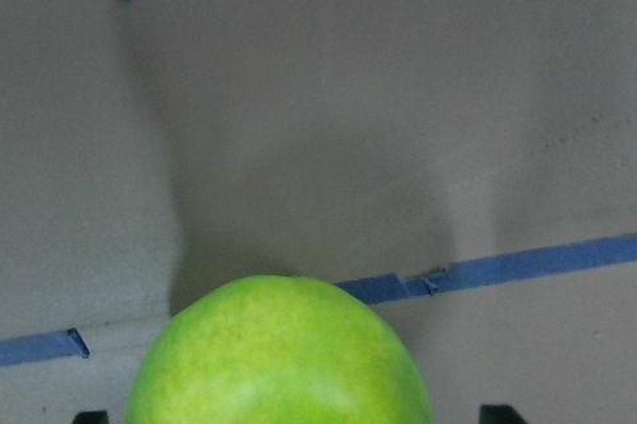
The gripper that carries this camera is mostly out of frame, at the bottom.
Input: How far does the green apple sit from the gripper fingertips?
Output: ~3.2 centimetres.
